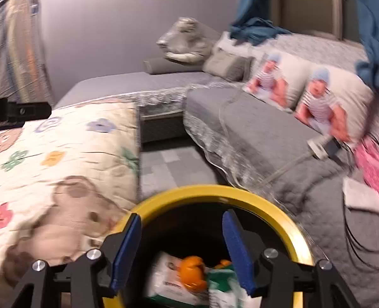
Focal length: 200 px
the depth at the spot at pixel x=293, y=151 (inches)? 23.4 inches
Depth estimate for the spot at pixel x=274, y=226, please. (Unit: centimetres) 25.3 centimetres
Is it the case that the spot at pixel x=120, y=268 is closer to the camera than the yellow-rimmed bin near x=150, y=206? yes
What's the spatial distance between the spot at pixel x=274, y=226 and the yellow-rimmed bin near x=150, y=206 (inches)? 7.4 inches
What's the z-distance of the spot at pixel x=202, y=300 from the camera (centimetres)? 25.3 centimetres
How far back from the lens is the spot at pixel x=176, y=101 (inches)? 49.0 inches
